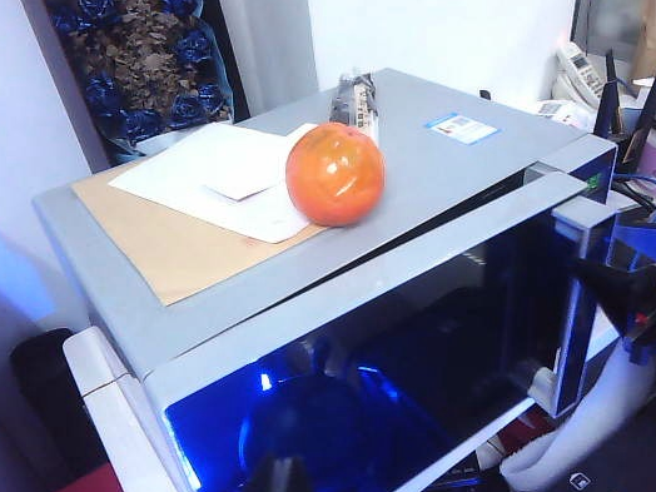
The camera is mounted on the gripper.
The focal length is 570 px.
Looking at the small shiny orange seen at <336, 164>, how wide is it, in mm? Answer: 75 mm.
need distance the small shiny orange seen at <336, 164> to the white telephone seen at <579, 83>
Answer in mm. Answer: 871 mm.
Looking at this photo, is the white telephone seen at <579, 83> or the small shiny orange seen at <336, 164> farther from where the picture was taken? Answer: The white telephone.
